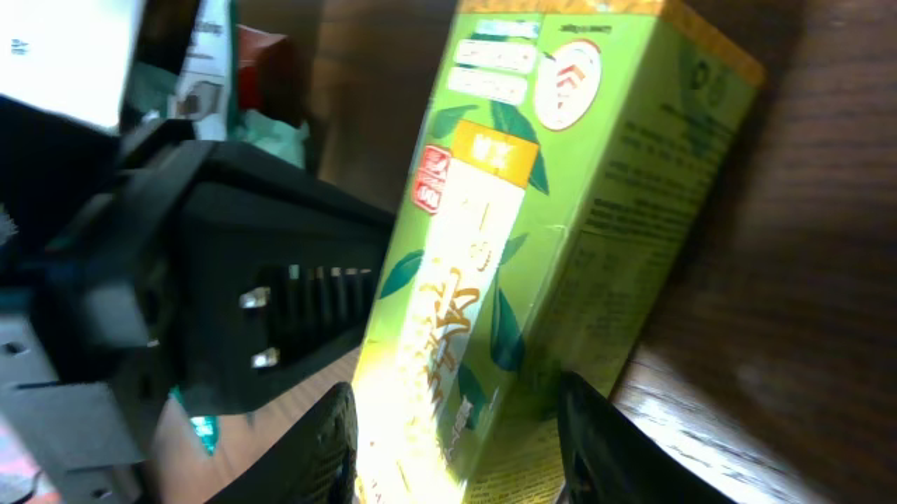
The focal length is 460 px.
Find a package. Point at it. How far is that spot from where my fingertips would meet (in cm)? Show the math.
Where the fingertips would meet: pixel (443, 416), depth: about 9.5 cm
Package: pixel (593, 95), depth: about 7.4 cm
Ahead = object depth - fingertip depth = 7.4 - 9.5 = -2.1 cm
Right of the fingertips: about 2.5 cm
Down from the fingertips: about -6.0 cm
Total distance = sqrt(ahead^2 + right^2 + down^2) = sqrt((-2.1)^2 + 2.5^2 + (-6.0)^2) = 6.8 cm
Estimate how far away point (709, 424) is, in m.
0.098
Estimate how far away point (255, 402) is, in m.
0.126
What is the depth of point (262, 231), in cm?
10.7
